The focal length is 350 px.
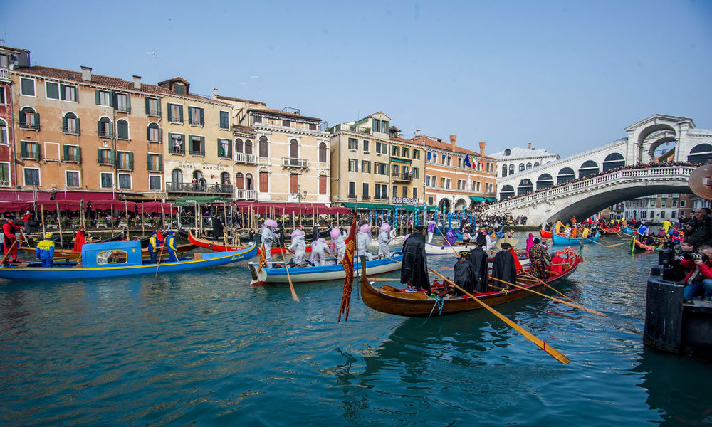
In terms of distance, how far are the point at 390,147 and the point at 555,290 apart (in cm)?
3042

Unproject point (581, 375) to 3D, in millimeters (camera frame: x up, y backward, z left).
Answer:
(-2831, -6074, -3938)

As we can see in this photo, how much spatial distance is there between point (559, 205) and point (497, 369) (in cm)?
3565

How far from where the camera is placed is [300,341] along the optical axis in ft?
24.3

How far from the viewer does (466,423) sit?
4.76m

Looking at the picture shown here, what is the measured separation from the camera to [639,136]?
43031mm

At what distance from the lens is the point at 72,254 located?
15477 millimetres

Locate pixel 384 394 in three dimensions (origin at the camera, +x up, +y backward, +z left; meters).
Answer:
(-2.85, -5.47, -0.44)

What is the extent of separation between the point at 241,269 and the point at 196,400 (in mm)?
10641

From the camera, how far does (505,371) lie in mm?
6207

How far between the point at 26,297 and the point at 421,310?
1174cm

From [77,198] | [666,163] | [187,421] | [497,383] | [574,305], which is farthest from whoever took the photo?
[666,163]

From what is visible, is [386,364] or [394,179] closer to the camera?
[386,364]

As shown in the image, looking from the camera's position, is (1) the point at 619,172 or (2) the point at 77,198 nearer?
(2) the point at 77,198

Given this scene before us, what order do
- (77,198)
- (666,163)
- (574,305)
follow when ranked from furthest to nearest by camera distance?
(666,163), (77,198), (574,305)

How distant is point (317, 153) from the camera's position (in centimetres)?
3444

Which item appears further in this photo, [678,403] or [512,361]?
[512,361]

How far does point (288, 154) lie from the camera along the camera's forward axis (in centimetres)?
3300

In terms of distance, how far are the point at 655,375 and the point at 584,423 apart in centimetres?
228

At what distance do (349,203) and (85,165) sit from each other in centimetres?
2220

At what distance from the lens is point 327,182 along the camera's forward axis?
35.5 metres

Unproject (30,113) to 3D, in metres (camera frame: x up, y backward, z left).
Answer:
(7.01, -24.34, 22.77)

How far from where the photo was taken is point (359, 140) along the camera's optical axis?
37.0 m
